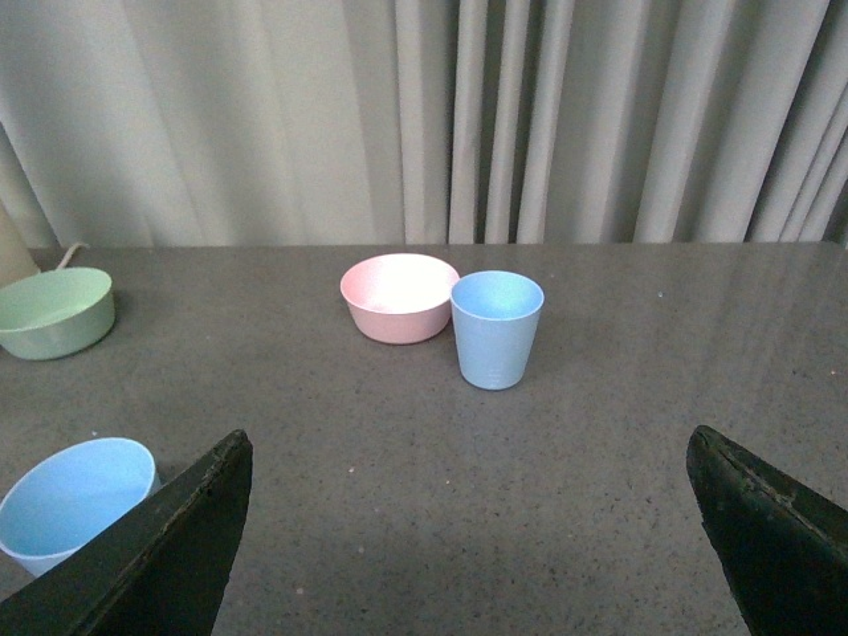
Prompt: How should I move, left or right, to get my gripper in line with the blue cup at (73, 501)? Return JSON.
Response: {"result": "left"}

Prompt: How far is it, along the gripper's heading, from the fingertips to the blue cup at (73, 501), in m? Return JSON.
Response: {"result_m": 0.144}

